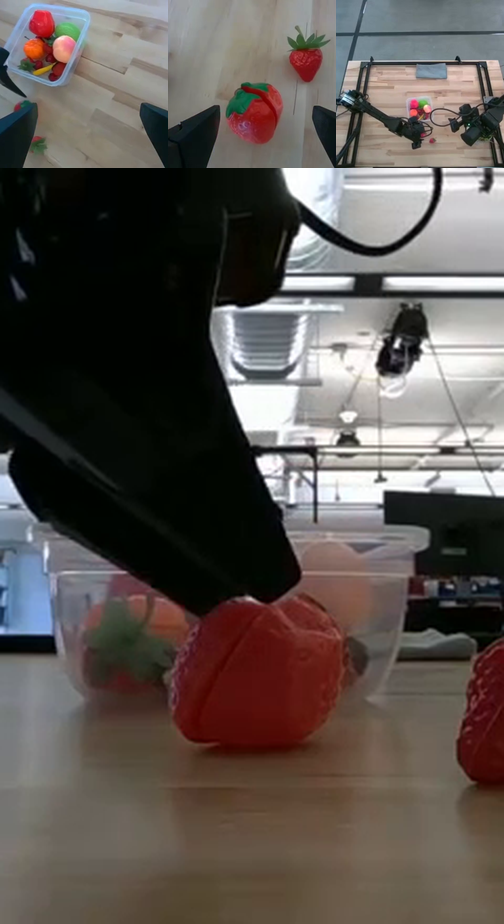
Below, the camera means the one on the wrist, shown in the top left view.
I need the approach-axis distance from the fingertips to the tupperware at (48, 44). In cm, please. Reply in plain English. The approach depth from the fingertips to the tupperware at (48, 44) is about 26.6 cm.
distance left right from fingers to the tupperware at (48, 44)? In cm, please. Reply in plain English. Seen from the wrist camera, the tupperware at (48, 44) is offset from the fingertips by 8.2 cm to the left.
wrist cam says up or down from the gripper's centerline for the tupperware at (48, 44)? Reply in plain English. For the fingers to point right at the tupperware at (48, 44), the wrist-cam view says move up.
